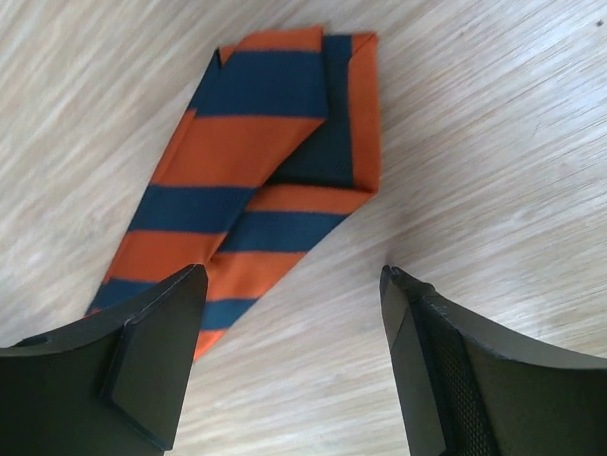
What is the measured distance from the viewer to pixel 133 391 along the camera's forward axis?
3.38 inches

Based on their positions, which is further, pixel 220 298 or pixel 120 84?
pixel 220 298

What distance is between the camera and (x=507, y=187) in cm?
12.5

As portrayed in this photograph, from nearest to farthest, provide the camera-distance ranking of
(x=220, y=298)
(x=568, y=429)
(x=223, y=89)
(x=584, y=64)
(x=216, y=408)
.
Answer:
(x=568, y=429), (x=584, y=64), (x=223, y=89), (x=220, y=298), (x=216, y=408)

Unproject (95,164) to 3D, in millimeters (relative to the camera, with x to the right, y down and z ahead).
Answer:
(-84, -26, 157)

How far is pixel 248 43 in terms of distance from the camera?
0.399 ft

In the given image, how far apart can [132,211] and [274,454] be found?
15.5 cm

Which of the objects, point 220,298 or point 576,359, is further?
point 220,298

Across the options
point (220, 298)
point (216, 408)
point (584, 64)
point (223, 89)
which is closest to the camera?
point (584, 64)

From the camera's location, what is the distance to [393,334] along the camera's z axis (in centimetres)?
13.4

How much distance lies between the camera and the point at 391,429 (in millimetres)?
187

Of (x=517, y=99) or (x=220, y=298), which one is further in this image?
(x=220, y=298)

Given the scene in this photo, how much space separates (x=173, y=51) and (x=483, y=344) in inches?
4.93

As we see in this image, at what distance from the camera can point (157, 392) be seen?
10.0 centimetres

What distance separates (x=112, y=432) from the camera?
0.077 m

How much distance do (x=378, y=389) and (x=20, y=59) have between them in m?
0.198

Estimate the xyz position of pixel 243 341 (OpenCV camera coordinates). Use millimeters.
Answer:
(-28, 53, 183)

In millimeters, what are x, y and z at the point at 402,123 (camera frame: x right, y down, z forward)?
(31, -33, 124)

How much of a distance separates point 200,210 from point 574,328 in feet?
0.474

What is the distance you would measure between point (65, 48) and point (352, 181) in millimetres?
112

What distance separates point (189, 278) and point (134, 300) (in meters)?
0.025

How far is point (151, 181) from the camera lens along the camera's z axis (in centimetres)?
15.2

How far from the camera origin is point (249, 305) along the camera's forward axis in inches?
6.64
